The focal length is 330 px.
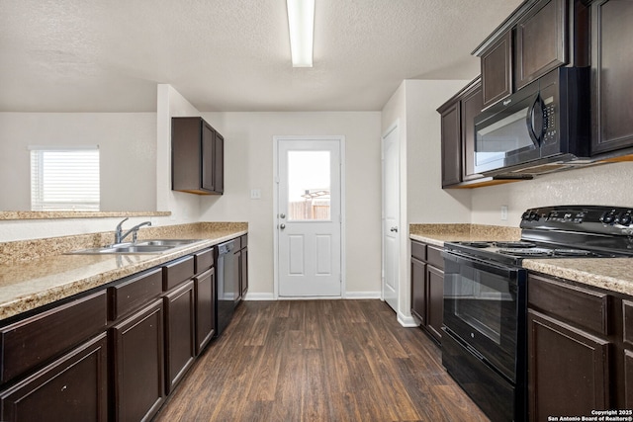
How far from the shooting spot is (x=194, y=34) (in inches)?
94.0

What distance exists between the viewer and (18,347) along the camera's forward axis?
86cm

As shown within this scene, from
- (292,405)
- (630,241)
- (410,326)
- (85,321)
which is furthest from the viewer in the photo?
(410,326)

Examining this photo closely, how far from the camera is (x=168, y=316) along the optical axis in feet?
5.98

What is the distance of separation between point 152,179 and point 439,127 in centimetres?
348

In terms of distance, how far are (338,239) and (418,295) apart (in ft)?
4.67

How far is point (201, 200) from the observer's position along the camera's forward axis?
412cm

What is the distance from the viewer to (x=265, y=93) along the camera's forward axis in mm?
3545

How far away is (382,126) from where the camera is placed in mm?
4137

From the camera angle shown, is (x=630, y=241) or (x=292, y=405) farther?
(x=292, y=405)

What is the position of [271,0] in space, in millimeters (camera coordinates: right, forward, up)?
(-276, 2035, 1292)

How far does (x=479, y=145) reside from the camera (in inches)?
93.4

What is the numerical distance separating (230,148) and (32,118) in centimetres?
256

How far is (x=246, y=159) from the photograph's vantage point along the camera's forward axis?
4.17m

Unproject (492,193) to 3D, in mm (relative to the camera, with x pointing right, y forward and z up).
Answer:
(1544, 2918, 157)

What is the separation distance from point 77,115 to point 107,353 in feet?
13.6

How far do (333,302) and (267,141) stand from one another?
7.05ft

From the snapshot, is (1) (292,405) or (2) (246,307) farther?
(2) (246,307)

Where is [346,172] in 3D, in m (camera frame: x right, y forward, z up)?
(0.38, 4.15, 0.48)

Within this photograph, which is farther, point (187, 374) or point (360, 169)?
point (360, 169)

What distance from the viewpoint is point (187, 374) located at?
223 cm

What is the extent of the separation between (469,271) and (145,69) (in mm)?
3094

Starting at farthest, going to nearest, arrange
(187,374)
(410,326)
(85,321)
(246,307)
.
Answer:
(246,307) → (410,326) → (187,374) → (85,321)
